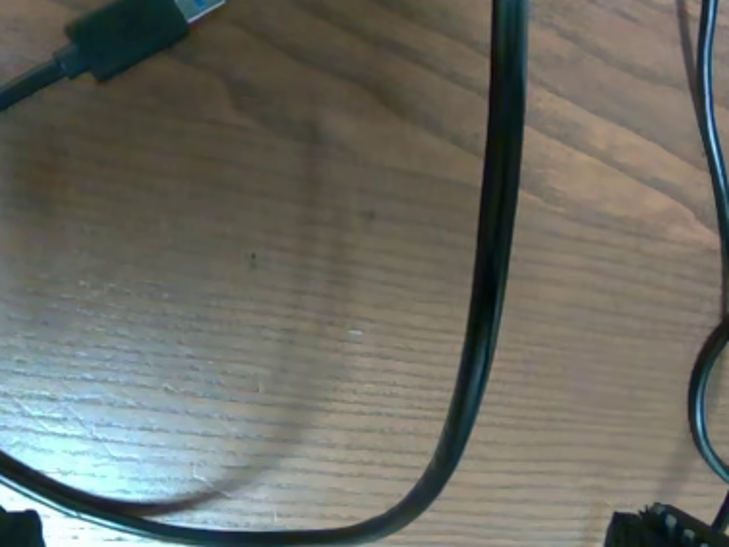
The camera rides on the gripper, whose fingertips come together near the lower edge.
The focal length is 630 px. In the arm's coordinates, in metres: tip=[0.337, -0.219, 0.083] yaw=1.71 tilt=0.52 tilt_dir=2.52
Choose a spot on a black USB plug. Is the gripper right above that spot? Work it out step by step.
Black USB plug: pixel (140, 26)
Going straight down, the gripper lands at: (206, 409)
Error right in the picture ≈ -0.017 m
Error up in the picture ≈ 0.102 m
Picture right, in the arm's axes = (cos(yaw), sin(yaw)) = (cos(1.71), sin(1.71)) = (-0.139, 0.990)
Picture up, in the arm's axes = (-sin(yaw), cos(yaw)) = (-0.990, -0.139)
Move = error right × picture right + error up × picture up = -0.017 × (-0.139, 0.990) + 0.102 × (-0.990, -0.139) = (-0.099, -0.031) m
New position = tip + move = (0.337, -0.219) + (-0.099, -0.031) = (0.238, -0.250) m
Length of the move = √((-0.099)² + (-0.031)²) = 0.104 m
Lined up (within 0.02 m)? 0.104 ≥ 0.02, so no
